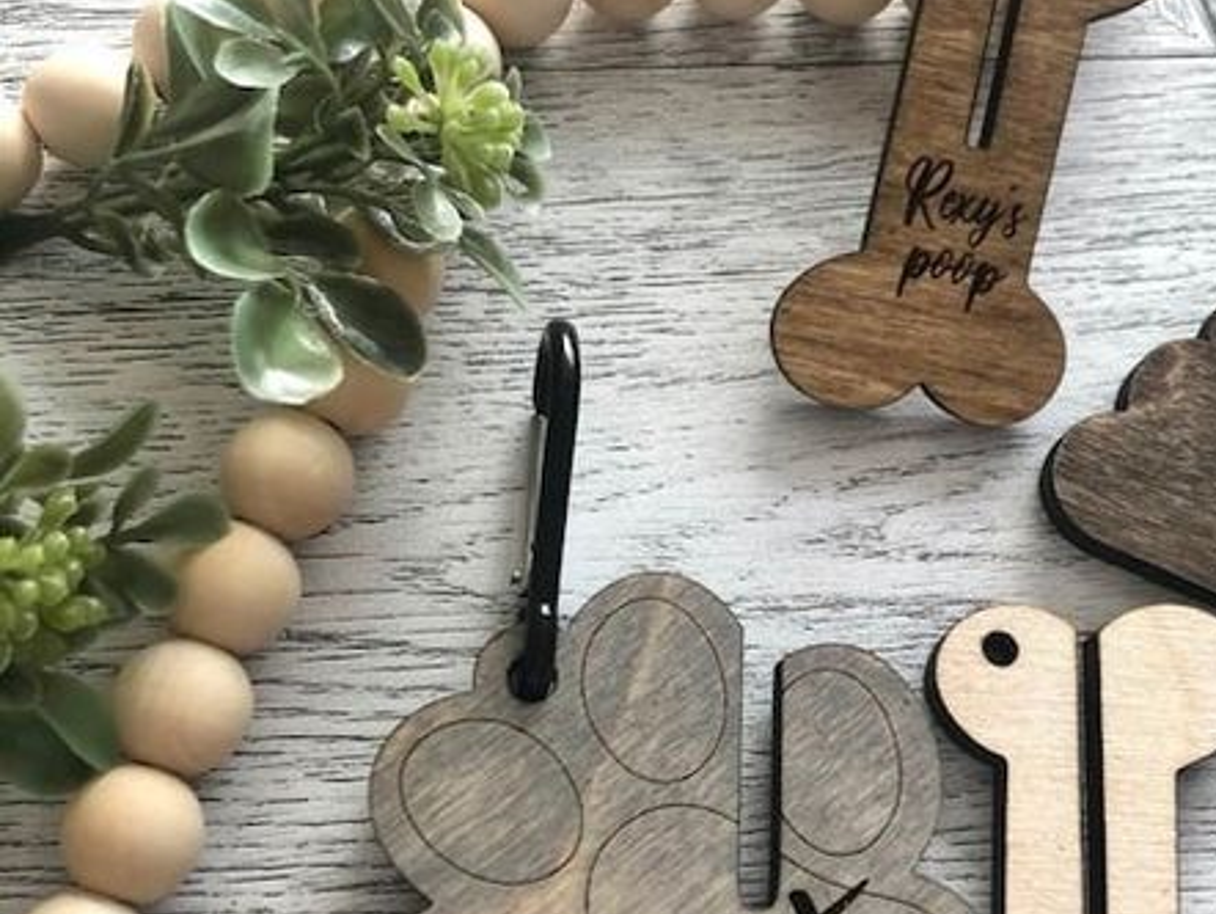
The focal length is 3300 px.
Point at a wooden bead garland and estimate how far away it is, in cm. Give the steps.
Location: (133, 832)
Endpoints: (64, 860), (202, 810)
Apparent size = √((202 - 64)² + (860 - 810)²) = 147 px
Real size ≈ 1.7 cm
Distance from the camera = focal length · real size / apparent size = 3300 · 1.7 / 147 = 38.2 cm
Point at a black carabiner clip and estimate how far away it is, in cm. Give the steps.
Location: (546, 513)
Endpoints: (532, 700), (562, 320)
Apparent size = √((562 - 532)² + (700 - 320)²) = 381 px
Real size ≈ 4.7 cm
Distance from the camera = focal length · real size / apparent size = 3300 · 4.7 / 381 = 40.7 cm
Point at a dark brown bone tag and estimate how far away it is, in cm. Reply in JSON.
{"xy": [997, 169], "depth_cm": 44.6}
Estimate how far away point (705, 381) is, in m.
0.440
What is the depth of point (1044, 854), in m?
0.416
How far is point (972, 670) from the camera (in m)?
0.421
